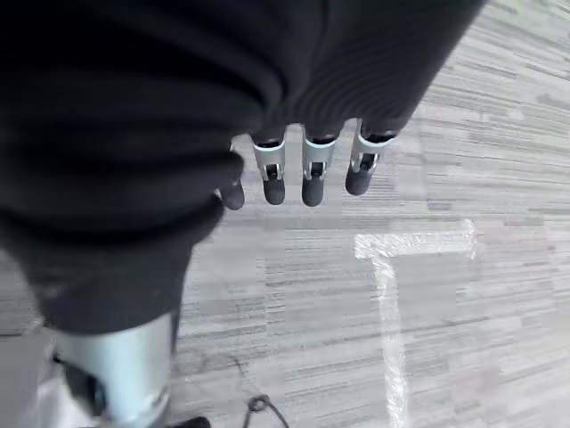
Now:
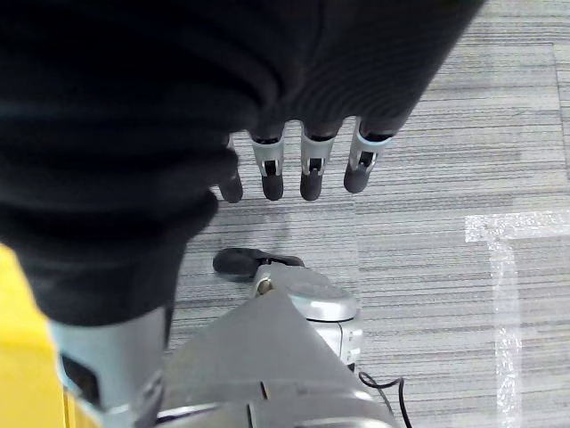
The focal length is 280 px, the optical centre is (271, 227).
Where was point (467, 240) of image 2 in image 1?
[357, 256]
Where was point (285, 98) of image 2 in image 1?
on the gripper
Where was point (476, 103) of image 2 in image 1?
hidden
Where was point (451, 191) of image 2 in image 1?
[344, 213]
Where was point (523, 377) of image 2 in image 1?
[407, 380]
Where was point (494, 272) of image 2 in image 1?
[379, 284]
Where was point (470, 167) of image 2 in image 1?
hidden
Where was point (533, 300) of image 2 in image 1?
[409, 308]
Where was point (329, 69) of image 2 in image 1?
on the gripper
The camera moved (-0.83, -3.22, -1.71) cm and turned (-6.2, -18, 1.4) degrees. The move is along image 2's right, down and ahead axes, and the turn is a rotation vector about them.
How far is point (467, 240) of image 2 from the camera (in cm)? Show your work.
Match in image 1: (357, 256)
Lens distortion: small
Without the rotation = (357, 256) rotated by (6.2, 18, -1.4) degrees = (467, 224)
Disparity in y = 224 - 240 = -16 px
Pixels from centre = 224 - 227 = -3 px
Depth = (focal length * move down - pixels from centre * move ahead) / disparity = (280 * (-3.22) - (-3) * (-1.71)) / (-16) = (-901.6 - 5.13) / (-16) = -906.73 / (-16) = 56.7 cm
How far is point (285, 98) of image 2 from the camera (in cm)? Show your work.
Match in image 1: it moves with the camera, so can't triangulate
Depth: about 7.5 cm
